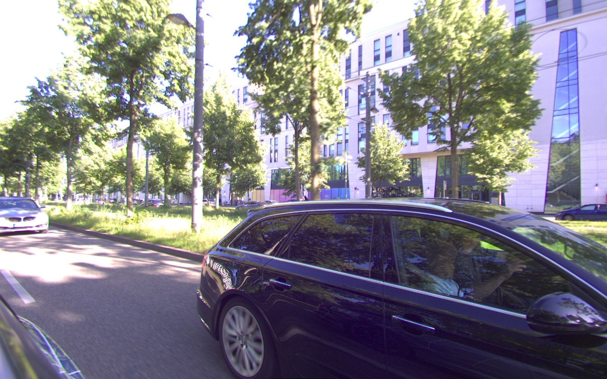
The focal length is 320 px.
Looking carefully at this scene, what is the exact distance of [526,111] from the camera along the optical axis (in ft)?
44.6

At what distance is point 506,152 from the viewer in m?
24.2

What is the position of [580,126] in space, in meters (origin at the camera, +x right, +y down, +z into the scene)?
(27.76, -5.96, 31.09)

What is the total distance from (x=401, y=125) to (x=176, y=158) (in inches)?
1024

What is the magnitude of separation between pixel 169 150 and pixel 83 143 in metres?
13.4

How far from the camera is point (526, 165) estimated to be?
23333 millimetres

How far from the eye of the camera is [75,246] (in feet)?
31.3

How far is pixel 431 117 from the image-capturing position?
1719 cm

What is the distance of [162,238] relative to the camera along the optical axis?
30.4ft

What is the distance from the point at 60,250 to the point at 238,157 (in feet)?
61.9

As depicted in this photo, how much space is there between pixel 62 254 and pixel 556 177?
40.5m

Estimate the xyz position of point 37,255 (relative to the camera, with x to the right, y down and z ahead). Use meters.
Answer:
(-6.70, 1.66, 8.08)

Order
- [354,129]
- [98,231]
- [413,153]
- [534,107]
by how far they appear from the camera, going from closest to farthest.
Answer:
[98,231] → [534,107] → [413,153] → [354,129]

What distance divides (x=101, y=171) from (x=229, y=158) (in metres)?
29.3

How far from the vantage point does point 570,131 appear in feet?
105

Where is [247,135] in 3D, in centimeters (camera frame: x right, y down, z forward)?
(-476, -475, 2919)

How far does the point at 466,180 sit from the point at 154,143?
119 ft

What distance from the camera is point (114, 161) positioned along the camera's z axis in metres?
40.4

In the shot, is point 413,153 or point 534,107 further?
point 413,153

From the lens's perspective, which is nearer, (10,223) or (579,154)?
(10,223)

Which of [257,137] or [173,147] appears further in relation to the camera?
[173,147]

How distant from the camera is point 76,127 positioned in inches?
805

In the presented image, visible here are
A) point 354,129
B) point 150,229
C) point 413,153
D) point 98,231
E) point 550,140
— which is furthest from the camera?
point 354,129
